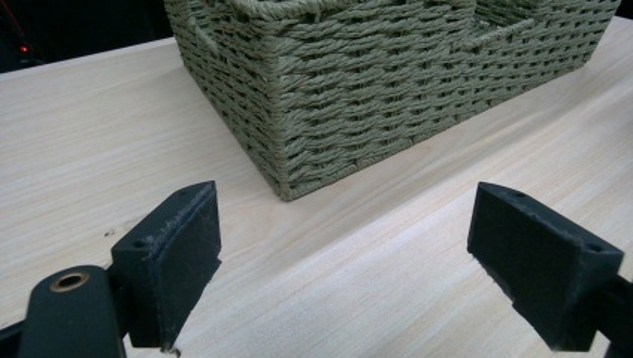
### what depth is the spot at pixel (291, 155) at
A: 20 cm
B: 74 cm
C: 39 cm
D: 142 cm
A

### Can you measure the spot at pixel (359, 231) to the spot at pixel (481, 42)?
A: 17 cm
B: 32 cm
A

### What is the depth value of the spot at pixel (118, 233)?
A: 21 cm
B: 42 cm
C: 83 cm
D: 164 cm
A

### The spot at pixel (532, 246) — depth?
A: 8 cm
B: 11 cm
A

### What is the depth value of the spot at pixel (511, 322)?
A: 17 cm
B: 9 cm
A

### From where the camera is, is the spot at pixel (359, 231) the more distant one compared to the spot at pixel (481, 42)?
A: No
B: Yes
A

